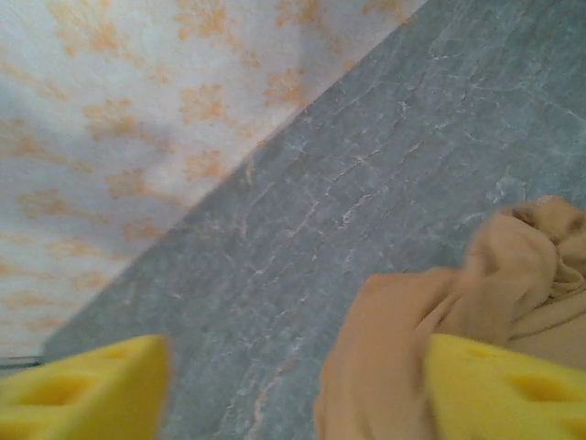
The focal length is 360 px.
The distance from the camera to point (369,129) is three hundred seventy-four millimetres.
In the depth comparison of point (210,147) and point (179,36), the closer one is point (179,36).
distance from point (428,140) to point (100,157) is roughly three hundred forty-four millimetres
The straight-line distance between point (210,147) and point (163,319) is two hundred forty millimetres.
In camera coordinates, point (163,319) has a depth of four hundred eighty-two millimetres.
